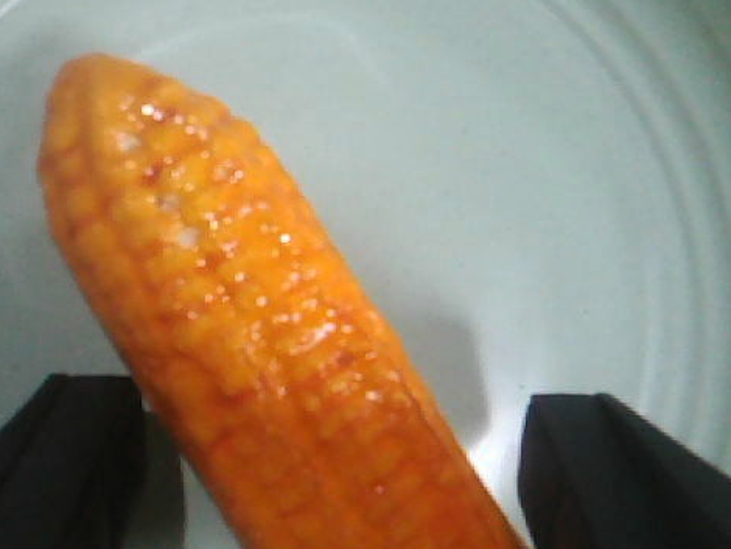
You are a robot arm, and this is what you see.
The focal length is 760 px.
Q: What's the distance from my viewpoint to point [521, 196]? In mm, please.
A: 151 mm
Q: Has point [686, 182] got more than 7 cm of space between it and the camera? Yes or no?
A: yes
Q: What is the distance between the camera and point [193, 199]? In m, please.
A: 0.10 m
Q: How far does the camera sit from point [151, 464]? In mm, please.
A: 134 mm
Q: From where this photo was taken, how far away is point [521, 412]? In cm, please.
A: 15 cm
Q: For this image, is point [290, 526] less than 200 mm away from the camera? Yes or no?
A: yes
